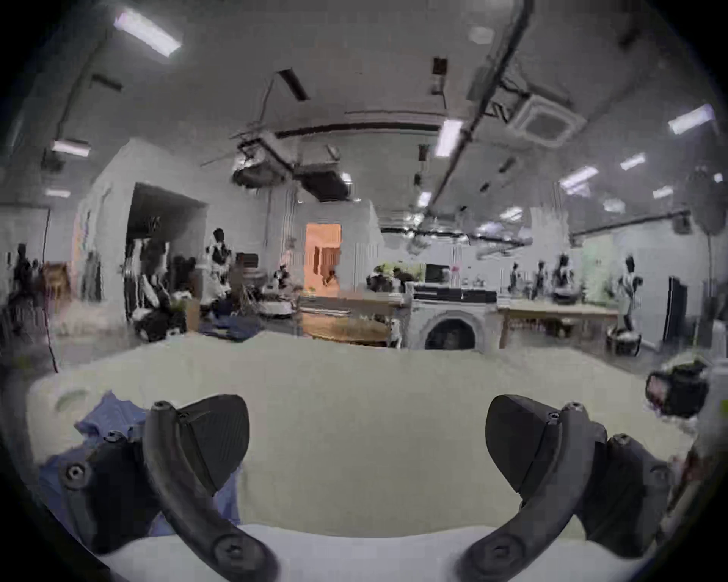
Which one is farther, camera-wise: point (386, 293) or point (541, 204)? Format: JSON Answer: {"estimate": "point (541, 204)"}
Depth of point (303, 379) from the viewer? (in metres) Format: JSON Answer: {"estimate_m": 0.58}
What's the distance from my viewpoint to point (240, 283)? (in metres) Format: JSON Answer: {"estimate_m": 4.08}
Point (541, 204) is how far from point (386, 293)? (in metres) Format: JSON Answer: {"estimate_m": 6.69}
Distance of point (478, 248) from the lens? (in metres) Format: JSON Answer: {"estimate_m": 7.77}
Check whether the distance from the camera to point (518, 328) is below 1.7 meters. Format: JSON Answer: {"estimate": false}
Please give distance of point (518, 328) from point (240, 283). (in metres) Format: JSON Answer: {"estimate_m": 5.88}
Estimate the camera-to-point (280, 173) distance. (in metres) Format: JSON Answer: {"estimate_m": 5.29}
